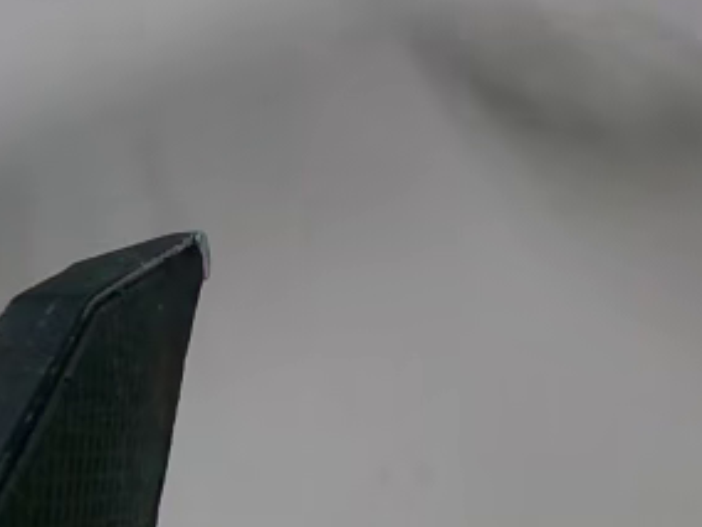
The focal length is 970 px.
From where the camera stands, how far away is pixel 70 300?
0.268 ft

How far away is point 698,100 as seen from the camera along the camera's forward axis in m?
0.338

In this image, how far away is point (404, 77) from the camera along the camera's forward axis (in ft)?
1.233

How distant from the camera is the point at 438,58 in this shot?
1.251ft

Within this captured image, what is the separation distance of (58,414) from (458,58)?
32.8 cm

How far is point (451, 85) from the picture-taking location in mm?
368

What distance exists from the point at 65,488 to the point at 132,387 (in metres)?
0.014

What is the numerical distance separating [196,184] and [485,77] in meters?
0.116

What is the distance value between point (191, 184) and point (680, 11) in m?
0.207

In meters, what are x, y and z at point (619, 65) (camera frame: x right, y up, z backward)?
(0.103, 0.076, -0.360)

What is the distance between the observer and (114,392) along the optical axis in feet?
0.264

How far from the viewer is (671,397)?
0.253m

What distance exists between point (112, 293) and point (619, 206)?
250mm

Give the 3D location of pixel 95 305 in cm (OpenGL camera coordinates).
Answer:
(-2.0, -0.3, -8.0)

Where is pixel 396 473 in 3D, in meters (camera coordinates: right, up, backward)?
(0.012, -0.053, -0.255)

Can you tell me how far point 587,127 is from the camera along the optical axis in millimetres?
338

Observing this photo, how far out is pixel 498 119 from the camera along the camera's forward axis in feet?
1.147
